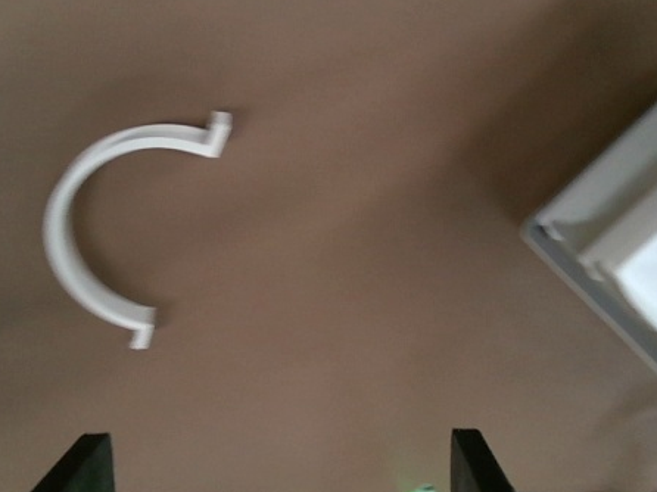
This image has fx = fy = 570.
the white curved clip forward distance from tips along the tool axis: 233 millimetres
sideways alignment to the white curved clip: 79 millimetres left
wrist frame vert delta from the gripper axis to the white curved clip: 101 millimetres up
